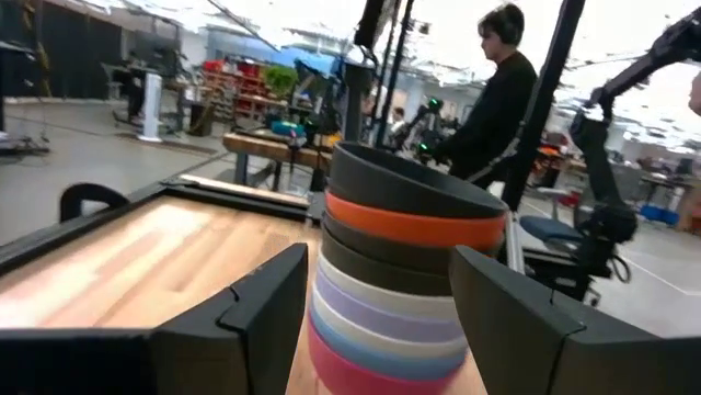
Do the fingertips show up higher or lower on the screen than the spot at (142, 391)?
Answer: higher
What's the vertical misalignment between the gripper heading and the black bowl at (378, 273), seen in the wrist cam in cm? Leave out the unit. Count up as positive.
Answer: -7.8
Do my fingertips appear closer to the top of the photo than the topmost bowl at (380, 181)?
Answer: no
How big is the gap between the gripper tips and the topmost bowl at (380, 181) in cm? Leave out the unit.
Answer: 13.1
